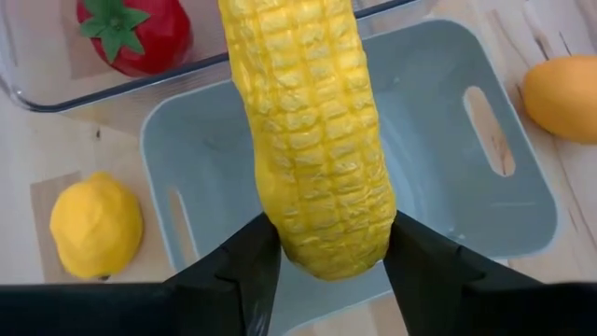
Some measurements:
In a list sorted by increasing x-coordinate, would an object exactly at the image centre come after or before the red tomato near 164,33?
after
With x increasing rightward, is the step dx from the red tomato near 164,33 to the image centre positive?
yes
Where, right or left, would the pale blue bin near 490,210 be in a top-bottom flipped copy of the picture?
right
